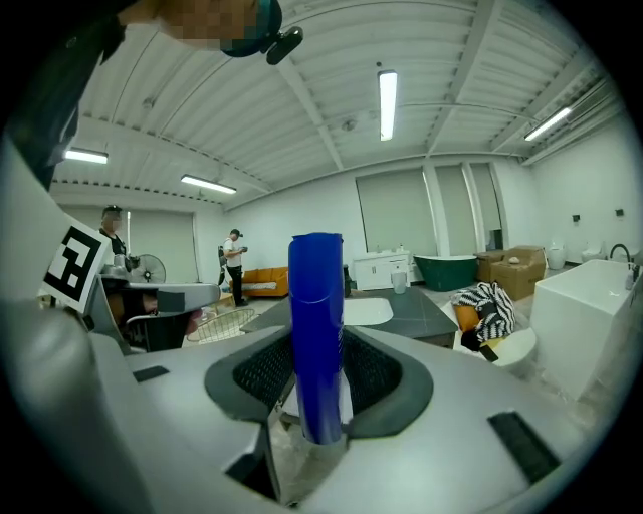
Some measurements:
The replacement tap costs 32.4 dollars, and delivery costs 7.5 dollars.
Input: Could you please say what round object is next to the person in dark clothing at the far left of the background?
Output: A round fan is next to that person.
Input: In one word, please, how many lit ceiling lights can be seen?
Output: Four
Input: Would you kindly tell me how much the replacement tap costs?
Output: The replacement tap costs 32.4 dollars.
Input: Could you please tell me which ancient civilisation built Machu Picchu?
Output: Machu Picchu was built by the Inca.
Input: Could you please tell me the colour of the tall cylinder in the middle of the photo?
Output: Deep blue
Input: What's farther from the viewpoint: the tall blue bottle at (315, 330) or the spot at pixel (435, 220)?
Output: the spot at pixel (435, 220)
